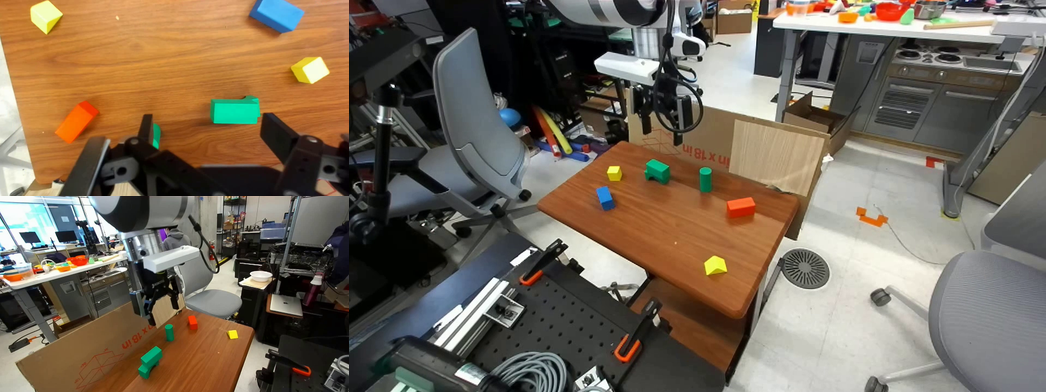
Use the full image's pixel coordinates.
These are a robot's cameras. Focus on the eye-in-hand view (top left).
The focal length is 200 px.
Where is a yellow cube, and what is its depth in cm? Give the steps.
Pixel: (310, 70)
Edge pixels: (303, 58), (317, 81)
Apparent span = sqrt((317 - 303)^2 + (81 - 58)^2) = 27 px
Actual span ≈ 4.3 cm
Depth = focal length * actual span / apparent span = 200 * 4.3 / 27 = 31.9 cm
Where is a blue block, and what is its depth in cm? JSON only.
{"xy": [278, 15], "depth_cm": 28.9}
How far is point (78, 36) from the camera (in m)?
0.321
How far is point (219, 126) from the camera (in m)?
0.358
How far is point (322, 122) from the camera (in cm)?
36.3
